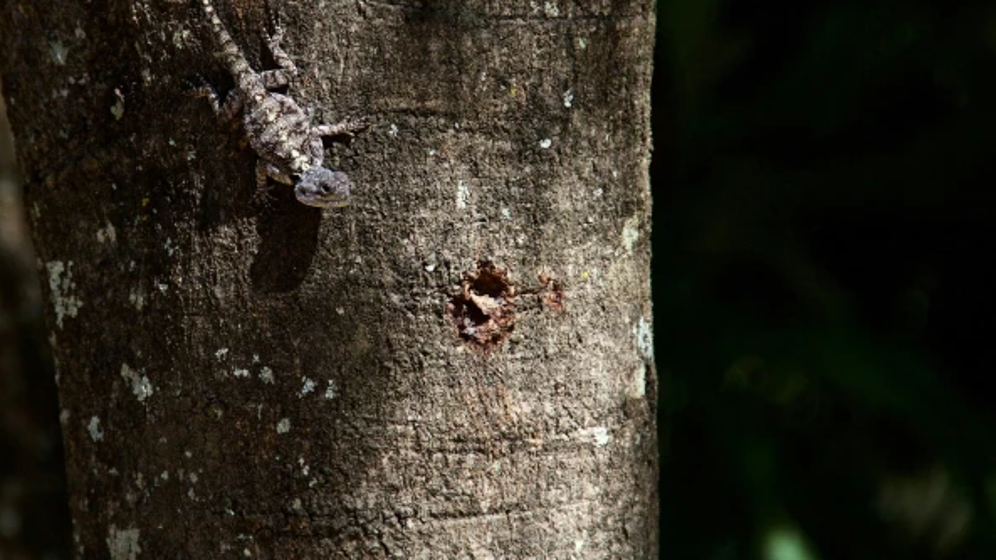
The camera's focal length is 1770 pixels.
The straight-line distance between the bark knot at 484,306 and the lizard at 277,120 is 0.18 meters.
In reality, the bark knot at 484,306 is 0.04 meters wide.
